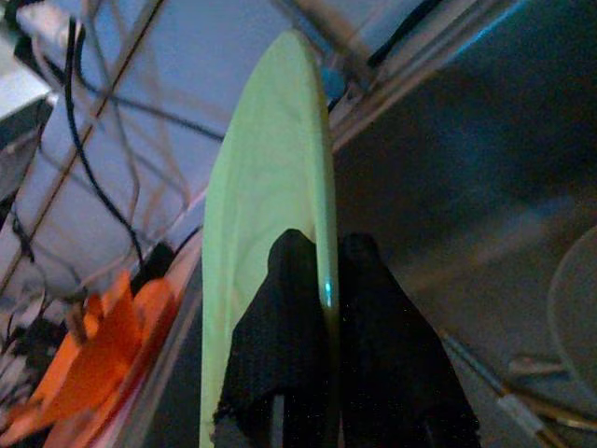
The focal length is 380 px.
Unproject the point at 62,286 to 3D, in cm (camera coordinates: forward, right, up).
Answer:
(71.8, -45.1, -12.7)

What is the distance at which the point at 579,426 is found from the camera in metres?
0.239

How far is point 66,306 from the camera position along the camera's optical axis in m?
0.702

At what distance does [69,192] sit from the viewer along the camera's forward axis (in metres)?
0.537

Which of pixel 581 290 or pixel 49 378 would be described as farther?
pixel 49 378

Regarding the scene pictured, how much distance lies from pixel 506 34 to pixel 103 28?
35.3 cm

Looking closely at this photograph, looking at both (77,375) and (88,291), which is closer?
(77,375)

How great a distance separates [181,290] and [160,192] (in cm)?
16.1

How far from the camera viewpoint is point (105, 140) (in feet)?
1.506

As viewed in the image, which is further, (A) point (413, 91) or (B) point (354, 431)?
(A) point (413, 91)

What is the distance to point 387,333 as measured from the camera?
61 millimetres

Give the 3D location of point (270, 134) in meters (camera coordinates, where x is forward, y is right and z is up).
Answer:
(0.164, -0.011, 0.038)

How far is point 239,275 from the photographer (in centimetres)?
20.4

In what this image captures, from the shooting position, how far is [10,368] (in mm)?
666

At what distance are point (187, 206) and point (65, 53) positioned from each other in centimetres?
23.1

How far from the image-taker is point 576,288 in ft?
0.900

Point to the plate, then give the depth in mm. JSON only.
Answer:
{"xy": [271, 206], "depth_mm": 166}

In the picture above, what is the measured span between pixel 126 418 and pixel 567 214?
1.368ft
